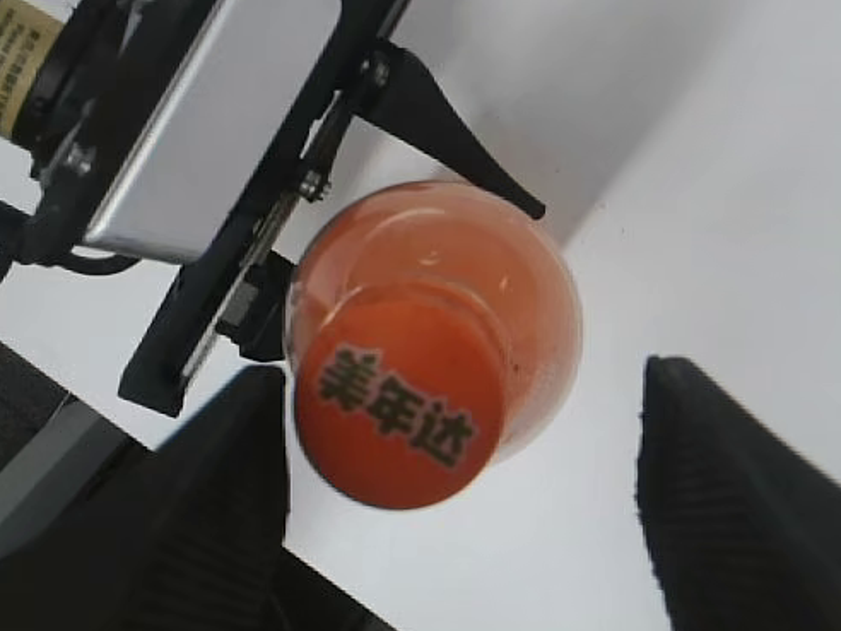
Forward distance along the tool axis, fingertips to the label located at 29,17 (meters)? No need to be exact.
~0.12 m
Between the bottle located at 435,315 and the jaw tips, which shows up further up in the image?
The bottle located at 435,315
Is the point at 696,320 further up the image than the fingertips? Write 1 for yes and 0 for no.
1
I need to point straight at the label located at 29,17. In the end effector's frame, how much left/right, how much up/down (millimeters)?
Left 106 mm and up 39 mm
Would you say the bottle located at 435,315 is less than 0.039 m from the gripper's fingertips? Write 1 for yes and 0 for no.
1
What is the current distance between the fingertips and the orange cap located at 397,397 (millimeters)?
~18 mm
